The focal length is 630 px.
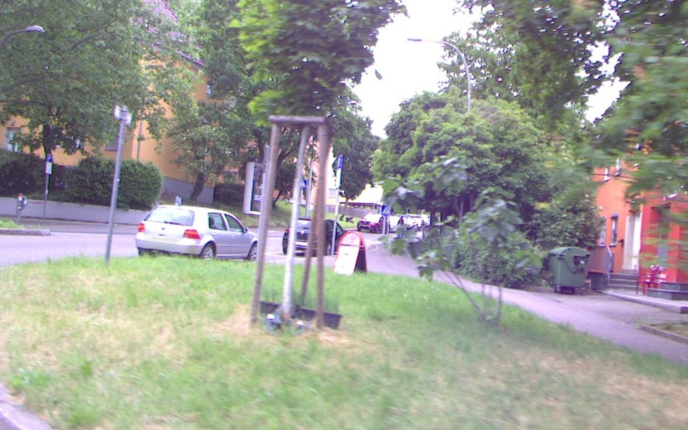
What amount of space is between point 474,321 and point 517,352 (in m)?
1.53

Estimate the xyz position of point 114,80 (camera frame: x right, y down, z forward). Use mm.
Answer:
(-8909, -5055, 26701)

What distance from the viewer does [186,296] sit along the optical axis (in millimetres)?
8787

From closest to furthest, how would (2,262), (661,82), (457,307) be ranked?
(661,82), (457,307), (2,262)

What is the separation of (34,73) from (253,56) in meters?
22.6

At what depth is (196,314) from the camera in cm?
757

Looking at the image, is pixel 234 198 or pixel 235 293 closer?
pixel 235 293

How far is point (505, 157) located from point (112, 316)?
16049mm

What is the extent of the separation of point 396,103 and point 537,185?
7786 mm

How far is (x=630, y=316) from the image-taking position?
1300cm

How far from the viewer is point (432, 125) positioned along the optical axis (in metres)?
20.9

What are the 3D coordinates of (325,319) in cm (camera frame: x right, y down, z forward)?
(-19, 118, 744)

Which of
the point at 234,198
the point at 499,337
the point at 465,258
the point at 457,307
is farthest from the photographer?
the point at 234,198

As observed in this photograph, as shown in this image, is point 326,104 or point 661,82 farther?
point 326,104

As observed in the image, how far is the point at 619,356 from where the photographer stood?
7.82 meters

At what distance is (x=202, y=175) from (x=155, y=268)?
114 ft

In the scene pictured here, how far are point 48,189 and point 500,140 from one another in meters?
30.9

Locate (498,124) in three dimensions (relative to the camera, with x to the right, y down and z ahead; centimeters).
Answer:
(530, -299, 2111)

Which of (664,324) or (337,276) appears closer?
(664,324)

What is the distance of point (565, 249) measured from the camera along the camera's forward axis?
60.6ft

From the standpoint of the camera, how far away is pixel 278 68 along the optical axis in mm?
7355

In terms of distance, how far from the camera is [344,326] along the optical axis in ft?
25.3

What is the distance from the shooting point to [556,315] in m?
12.9
